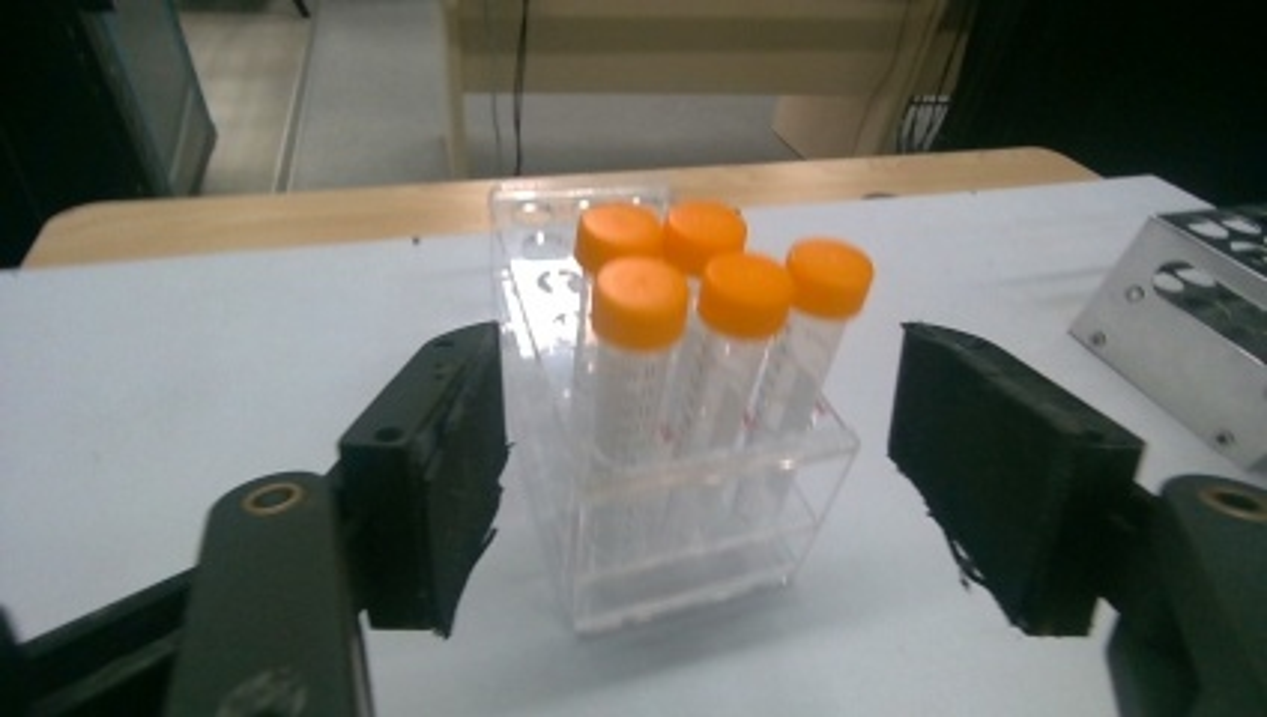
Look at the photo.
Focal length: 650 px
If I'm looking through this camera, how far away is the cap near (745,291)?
Approximately 14.1 cm.
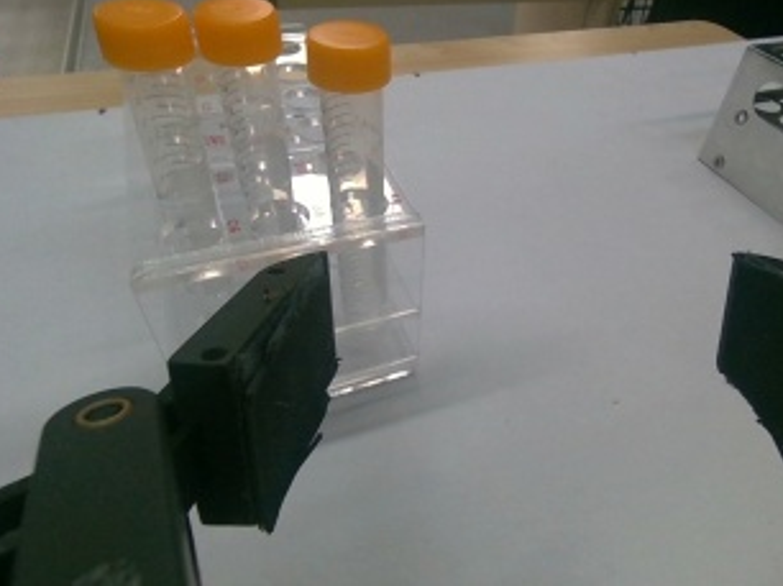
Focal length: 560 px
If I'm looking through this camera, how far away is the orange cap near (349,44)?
Approximately 13.2 cm.
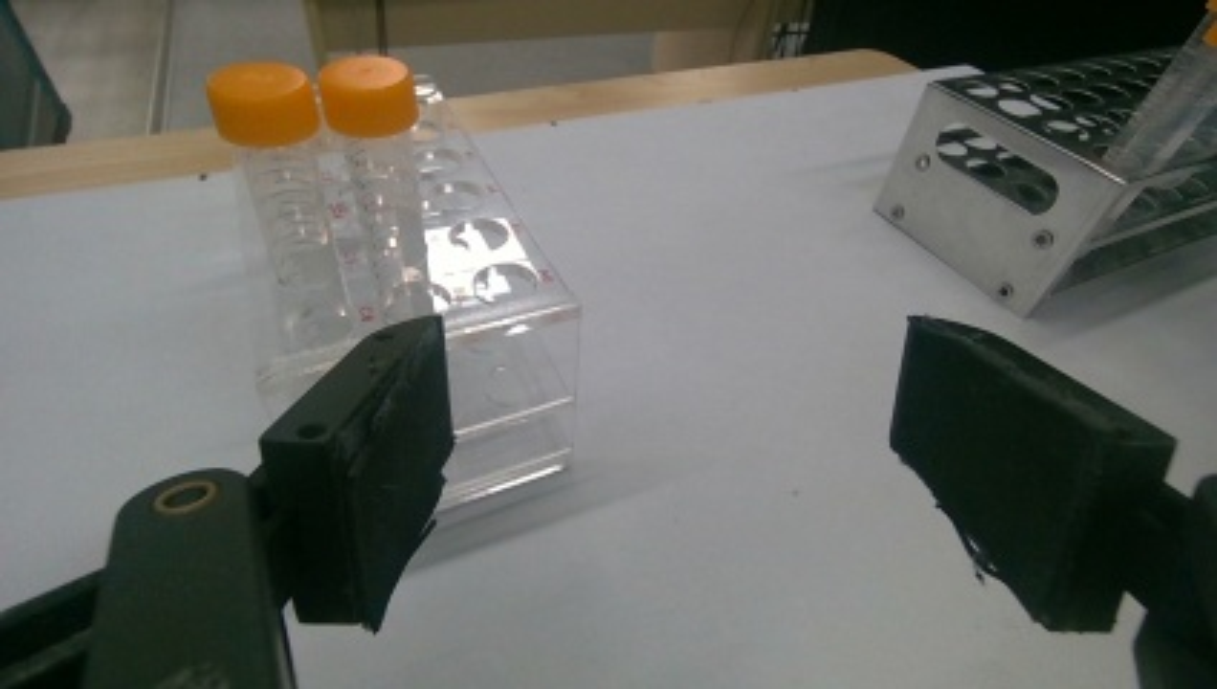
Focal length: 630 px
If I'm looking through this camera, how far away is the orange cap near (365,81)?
Approximately 13.7 cm.
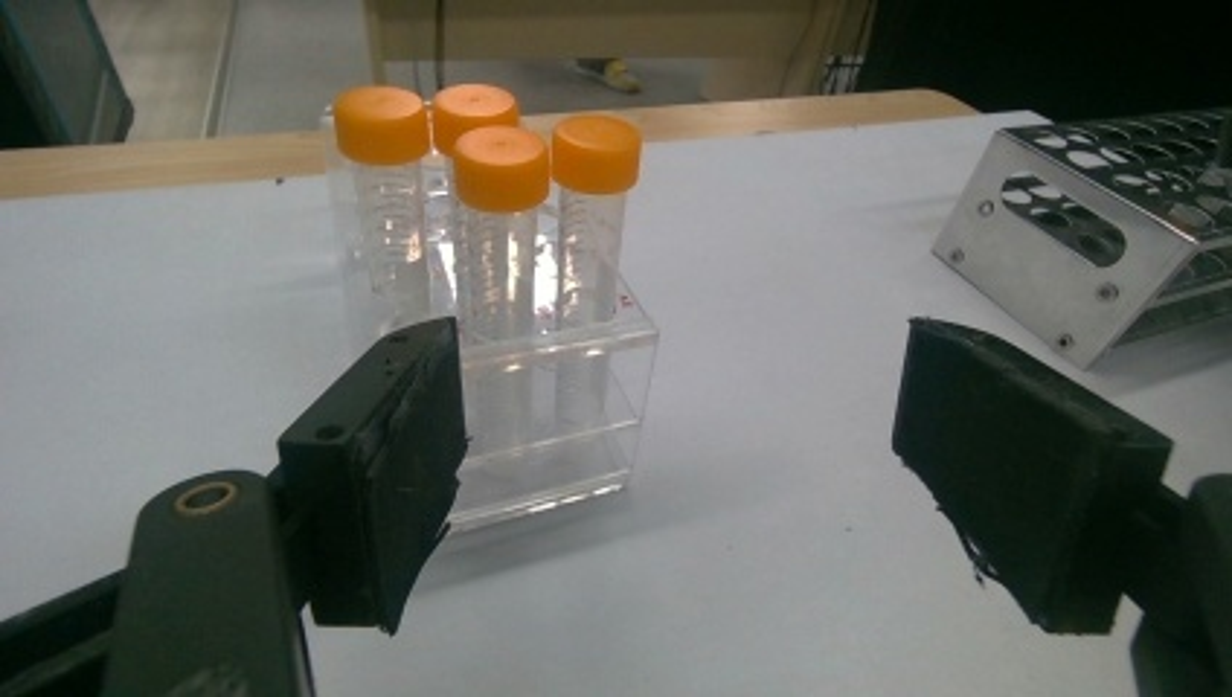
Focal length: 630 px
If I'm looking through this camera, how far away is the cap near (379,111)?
Approximately 14.2 cm.
